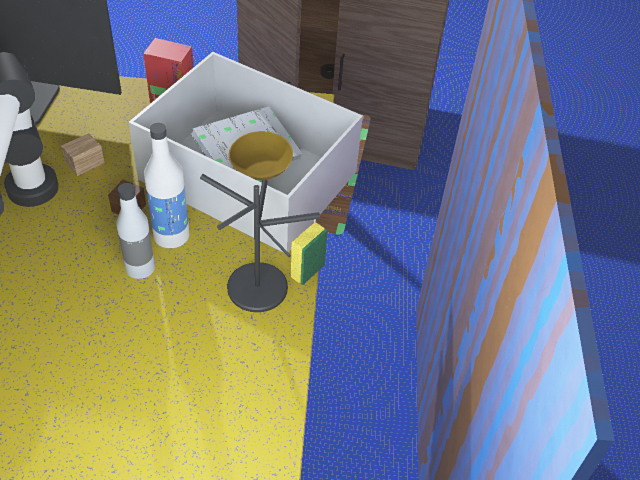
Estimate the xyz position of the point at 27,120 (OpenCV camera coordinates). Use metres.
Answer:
(-0.591, -0.241, 1.660)

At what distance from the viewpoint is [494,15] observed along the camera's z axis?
1794 mm

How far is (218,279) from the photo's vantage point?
1685mm

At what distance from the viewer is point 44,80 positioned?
1.94 metres

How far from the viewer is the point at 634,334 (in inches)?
108.11

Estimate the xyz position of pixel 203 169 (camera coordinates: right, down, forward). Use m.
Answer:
(-0.241, -0.146, 1.701)

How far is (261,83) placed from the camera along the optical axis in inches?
74.05

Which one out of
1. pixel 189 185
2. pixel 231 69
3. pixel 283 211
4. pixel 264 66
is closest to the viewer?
pixel 283 211

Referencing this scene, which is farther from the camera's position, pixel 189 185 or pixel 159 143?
pixel 189 185

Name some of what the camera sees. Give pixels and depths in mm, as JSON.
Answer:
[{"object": "bottle", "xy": [166, 192], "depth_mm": 1608}, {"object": "block", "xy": [83, 154], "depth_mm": 1829}]

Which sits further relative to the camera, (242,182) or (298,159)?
(298,159)

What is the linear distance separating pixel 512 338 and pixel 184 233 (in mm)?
722

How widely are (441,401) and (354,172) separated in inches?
24.79

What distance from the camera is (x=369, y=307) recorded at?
276.3 centimetres

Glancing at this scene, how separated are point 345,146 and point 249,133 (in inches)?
8.26

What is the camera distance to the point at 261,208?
1.55m

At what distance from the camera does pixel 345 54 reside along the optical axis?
288.3 cm

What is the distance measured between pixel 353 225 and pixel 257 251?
1.45 meters
